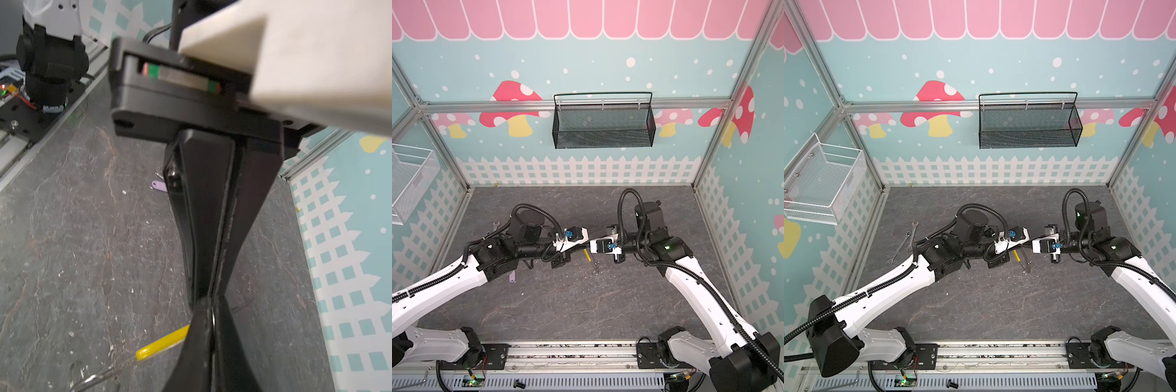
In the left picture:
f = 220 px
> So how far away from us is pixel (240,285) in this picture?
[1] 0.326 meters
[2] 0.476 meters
2
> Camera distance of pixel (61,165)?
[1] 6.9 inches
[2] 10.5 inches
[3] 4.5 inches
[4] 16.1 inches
4
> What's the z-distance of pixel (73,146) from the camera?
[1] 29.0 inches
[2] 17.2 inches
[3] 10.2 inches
2
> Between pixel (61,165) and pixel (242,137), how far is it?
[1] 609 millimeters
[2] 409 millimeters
2
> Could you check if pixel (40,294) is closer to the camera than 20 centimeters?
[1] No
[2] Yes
1
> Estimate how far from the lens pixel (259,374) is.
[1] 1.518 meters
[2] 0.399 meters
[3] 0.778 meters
2
